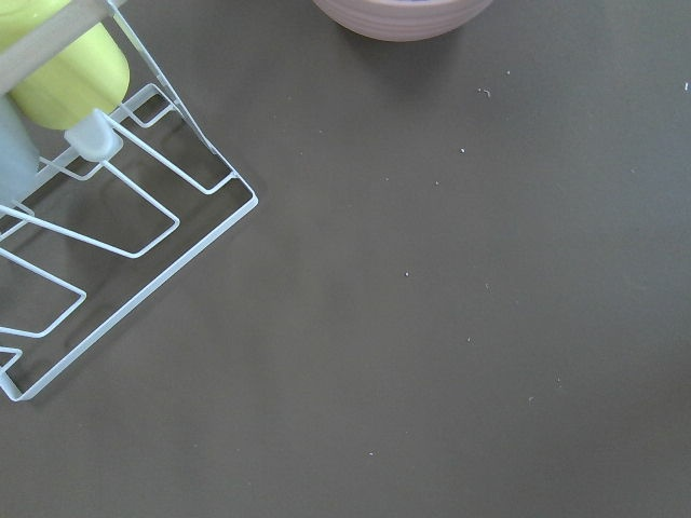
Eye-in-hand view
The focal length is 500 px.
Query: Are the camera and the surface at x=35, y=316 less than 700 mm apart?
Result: Yep
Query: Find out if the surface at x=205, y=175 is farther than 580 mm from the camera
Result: Nope
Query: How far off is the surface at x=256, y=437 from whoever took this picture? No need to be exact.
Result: 358 mm
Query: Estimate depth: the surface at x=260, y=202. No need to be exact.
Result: 392 mm
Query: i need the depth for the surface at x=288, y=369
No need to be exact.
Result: 367 mm
